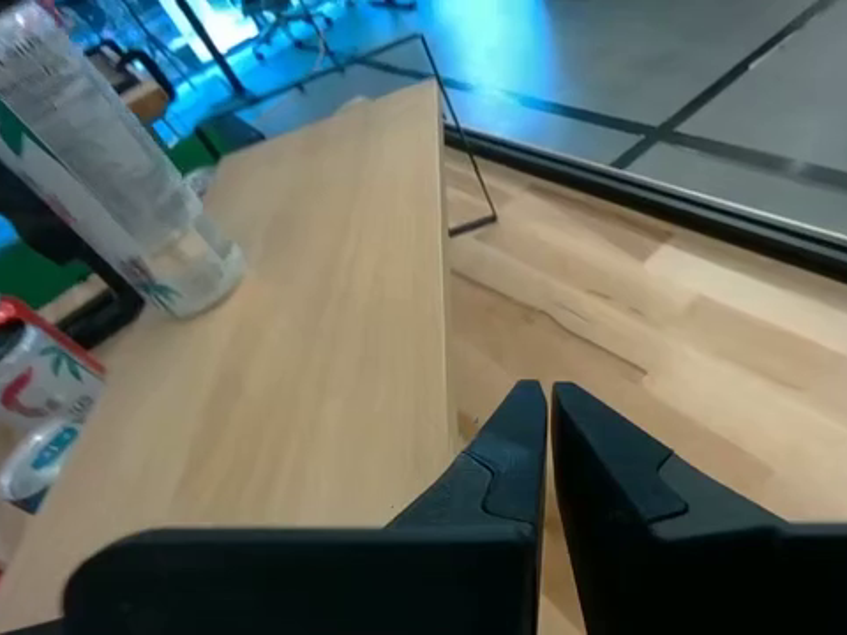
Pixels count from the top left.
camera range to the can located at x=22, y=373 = 31.8 centimetres
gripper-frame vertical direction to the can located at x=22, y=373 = down
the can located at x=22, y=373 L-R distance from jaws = 28.0 centimetres left
